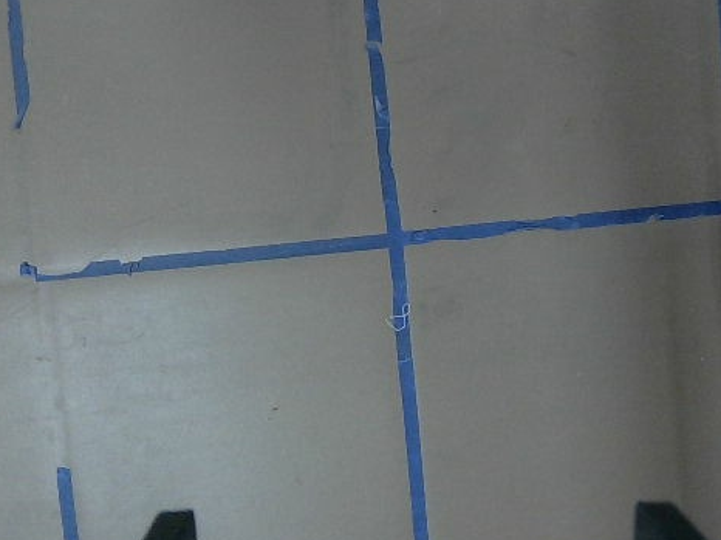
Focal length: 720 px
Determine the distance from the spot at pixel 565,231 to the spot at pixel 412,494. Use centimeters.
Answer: ~21.3 cm.
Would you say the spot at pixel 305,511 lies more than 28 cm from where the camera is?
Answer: Yes.
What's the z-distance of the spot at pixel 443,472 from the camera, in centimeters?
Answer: ~50.8 cm.
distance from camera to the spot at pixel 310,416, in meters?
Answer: ~0.506 m.
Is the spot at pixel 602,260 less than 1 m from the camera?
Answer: Yes.
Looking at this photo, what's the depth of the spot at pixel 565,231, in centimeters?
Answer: ~49.7 cm.
